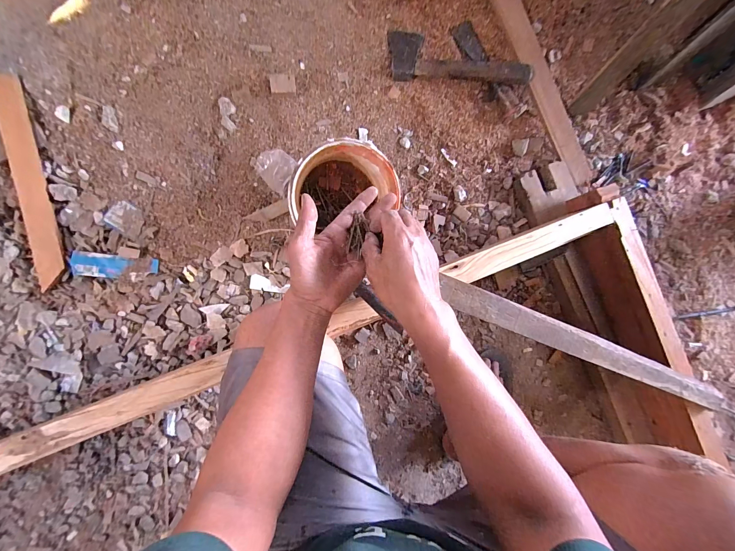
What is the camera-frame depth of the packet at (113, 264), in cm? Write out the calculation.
Opposite edges: (68, 261), (158, 270)
Physical span parallel to the image plane ≈ 18.9 cm
Span in the image = √((158 − 68)² + (270 − 261)²) = 90 px
Focal length ≈ 310 px
Depth = focal length × physical span ÷ span in the image = 310 × 18.9 ÷ 90 = 65.1 cm
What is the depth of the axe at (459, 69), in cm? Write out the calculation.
Opposite edges: (390, 63), (531, 67)
Physical span parallel to the image plane ≈ 31.0 cm
Span in the image = √((531 − 390)² + (67 − 63)²) = 141 px
Depth = focal length × physical span ÷ span in the image = 310 × 31.0 ÷ 141 = 68.2 cm
